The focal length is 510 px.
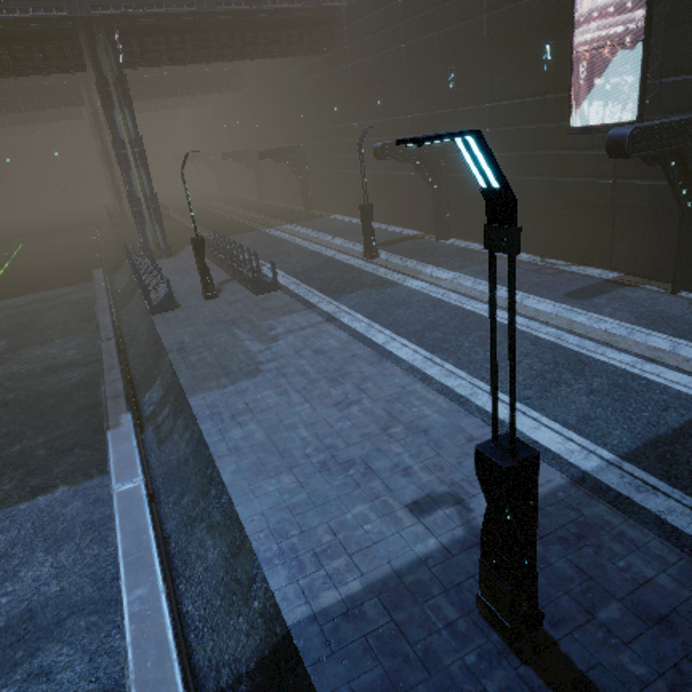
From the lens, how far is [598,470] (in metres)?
8.59

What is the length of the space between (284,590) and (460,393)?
598 centimetres

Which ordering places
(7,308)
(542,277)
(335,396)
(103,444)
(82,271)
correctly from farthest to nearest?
(82,271)
(7,308)
(542,277)
(103,444)
(335,396)

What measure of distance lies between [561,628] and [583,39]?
1759 centimetres

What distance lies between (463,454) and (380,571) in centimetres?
300

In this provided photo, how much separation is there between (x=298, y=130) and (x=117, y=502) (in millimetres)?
36044

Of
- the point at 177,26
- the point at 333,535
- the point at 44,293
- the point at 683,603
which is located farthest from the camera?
the point at 44,293

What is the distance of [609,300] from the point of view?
15420 mm

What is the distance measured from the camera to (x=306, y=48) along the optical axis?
1178 inches

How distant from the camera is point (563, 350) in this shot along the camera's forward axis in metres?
12.8

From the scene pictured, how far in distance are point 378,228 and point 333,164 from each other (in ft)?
25.4

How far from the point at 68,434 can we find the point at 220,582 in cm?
825

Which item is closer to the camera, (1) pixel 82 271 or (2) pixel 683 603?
(2) pixel 683 603

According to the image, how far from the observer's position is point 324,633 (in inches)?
255

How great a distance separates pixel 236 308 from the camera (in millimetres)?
19381

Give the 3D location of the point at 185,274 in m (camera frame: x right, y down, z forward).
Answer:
(-8.03, -3.58, 25.58)

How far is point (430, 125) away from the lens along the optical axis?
24.5 m

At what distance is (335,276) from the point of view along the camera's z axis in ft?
71.5

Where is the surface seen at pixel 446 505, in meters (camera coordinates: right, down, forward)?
(1.62, 2.56, 8.29)

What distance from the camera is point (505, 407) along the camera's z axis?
10704 millimetres

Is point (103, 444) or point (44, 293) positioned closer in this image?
point (103, 444)

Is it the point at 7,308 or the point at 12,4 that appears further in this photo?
the point at 7,308

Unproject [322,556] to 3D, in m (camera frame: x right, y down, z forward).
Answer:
(-0.34, 3.11, 7.64)
